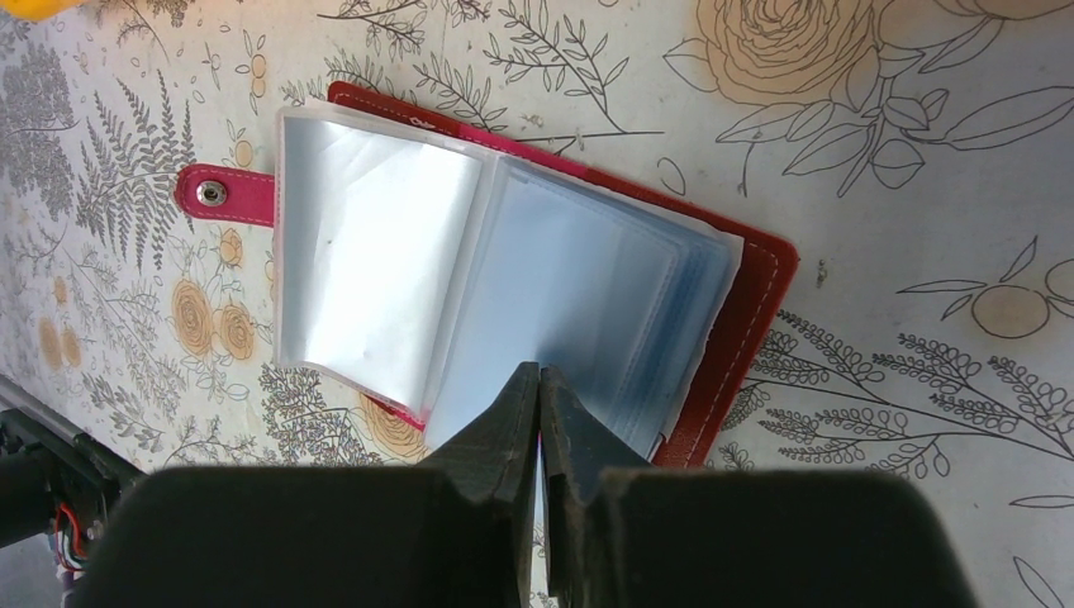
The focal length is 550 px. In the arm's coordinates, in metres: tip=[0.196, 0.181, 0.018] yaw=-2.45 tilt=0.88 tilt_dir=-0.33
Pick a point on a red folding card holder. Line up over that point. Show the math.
Red folding card holder: pixel (770, 256)
Where the gripper would land: (566, 365)
Error right in the image ≈ 0.055 m
Error up in the image ≈ 0.034 m
Image right, in the arm's axes = (cos(yaw), sin(yaw)) = (cos(-2.45), sin(-2.45)) = (-0.770, -0.638)
Image up, in the arm's axes = (-sin(yaw), cos(yaw)) = (0.638, -0.770)
Move = error right * image right + error up * image up = 0.055 * (-0.770, -0.638) + 0.034 * (0.638, -0.770) = (-0.021, -0.061) m
Target = tip + move = (0.196, 0.181) + (-0.021, -0.061) = (0.175, 0.120) m
Length of the move = sqrt((-0.021)^2 + (-0.061)^2) = 0.065 m
Lined up already (within 0.02 m)? 0.065 >= 0.02, so no
